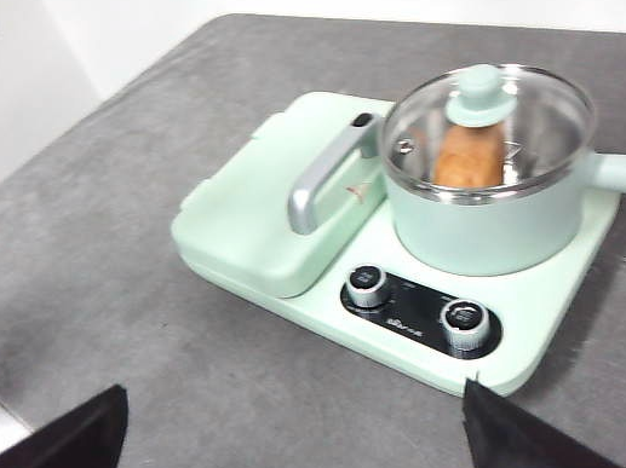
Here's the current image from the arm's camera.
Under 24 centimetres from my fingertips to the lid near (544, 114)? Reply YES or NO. NO
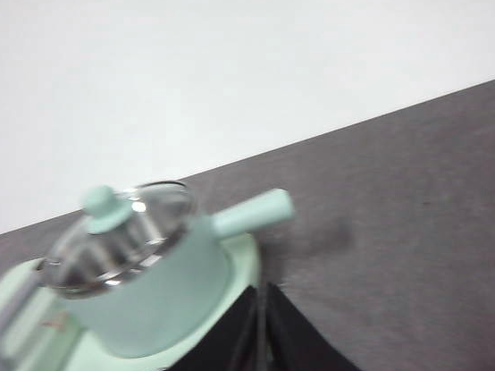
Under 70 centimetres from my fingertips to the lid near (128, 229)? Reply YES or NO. YES
